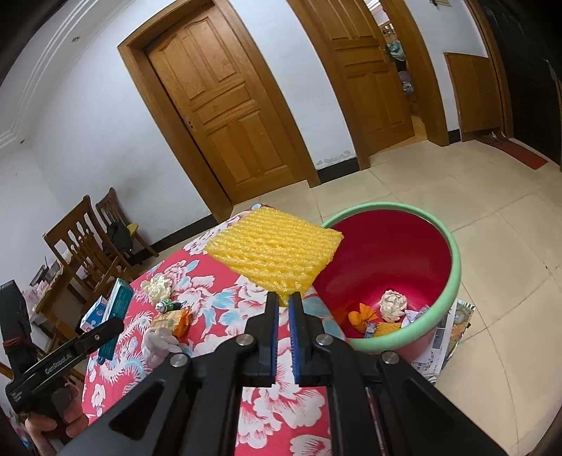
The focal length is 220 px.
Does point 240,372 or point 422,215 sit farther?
point 422,215

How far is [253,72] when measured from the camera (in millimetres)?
1312

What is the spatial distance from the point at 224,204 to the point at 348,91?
1.50m

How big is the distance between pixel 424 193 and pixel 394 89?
1.28m

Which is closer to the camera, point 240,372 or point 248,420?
point 240,372

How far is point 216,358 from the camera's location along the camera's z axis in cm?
6.4

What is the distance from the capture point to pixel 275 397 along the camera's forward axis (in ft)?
0.54

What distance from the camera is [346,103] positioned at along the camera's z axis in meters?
1.31

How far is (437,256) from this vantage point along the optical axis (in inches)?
10.78

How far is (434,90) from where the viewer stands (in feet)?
3.70

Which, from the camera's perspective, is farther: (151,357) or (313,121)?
(313,121)

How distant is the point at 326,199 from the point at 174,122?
1.44 meters

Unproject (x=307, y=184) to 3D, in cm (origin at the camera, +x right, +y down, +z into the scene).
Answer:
(22.7, -51.4, 181.1)

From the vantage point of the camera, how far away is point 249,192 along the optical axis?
204.2cm

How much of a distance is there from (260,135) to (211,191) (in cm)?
66.8

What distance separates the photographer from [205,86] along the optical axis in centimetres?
139.6

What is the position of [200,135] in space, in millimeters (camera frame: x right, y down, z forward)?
(-740, -994, 1698)

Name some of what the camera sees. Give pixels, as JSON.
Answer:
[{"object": "yellow foam net", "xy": [278, 256]}]
